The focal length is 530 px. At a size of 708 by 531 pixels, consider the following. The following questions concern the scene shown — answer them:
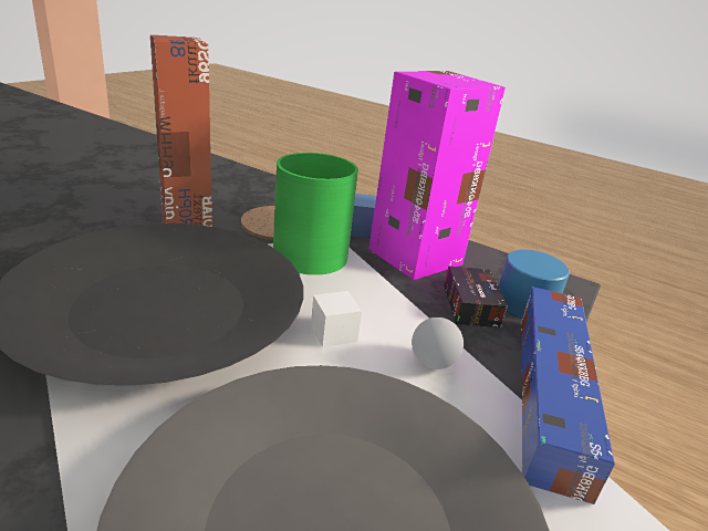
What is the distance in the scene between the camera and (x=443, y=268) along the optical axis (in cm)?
55.8

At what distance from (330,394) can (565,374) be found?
164 mm

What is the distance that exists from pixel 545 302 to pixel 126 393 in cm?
33.4

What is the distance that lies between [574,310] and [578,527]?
0.188 metres

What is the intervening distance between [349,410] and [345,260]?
214mm

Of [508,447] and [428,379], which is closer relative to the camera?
[508,447]

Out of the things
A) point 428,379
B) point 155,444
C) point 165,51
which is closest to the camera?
point 155,444

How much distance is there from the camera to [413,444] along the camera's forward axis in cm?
33.3

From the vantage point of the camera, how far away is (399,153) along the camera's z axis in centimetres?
51.1

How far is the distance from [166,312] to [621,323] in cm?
211.6

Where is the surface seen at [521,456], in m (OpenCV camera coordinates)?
(0.110, 0.125, 0.345)

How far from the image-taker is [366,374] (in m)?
0.370

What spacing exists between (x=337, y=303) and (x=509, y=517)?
0.198m

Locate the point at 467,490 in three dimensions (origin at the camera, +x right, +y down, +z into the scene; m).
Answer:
(0.066, 0.130, 0.305)

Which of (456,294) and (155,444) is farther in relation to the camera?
(456,294)

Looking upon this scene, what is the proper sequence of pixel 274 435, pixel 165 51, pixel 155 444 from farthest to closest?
pixel 165 51 → pixel 274 435 → pixel 155 444

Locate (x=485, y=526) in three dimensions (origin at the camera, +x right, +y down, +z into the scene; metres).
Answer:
(0.071, 0.141, 0.286)

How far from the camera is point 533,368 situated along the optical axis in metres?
0.375

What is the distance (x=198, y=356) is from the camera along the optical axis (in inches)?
15.03

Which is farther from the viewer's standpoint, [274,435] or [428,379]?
[428,379]

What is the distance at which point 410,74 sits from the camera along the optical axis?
1.594 feet

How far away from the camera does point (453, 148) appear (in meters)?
0.481

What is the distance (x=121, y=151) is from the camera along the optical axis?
0.771 m
